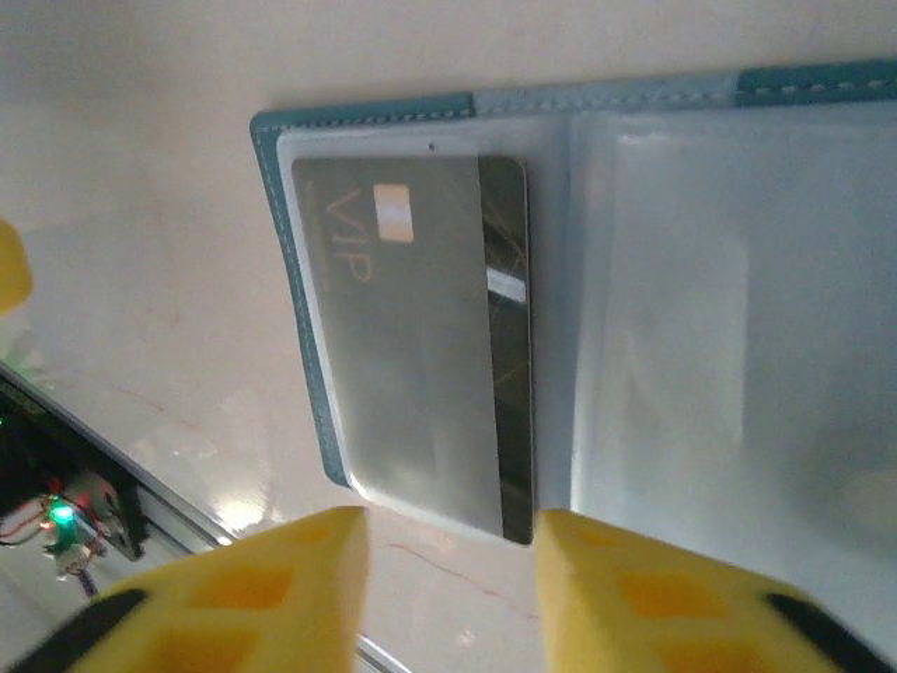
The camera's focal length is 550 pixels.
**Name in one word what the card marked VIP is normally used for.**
Payment

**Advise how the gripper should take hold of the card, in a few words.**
Grip gently by the edges.

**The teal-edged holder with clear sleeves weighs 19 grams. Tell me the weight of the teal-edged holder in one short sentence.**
The teal-edged holder weighs 19 grams.

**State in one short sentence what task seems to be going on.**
The gripper seems to be putting a card into a clear sleeve or taking it out.

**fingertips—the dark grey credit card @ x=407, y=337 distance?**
4.6 cm

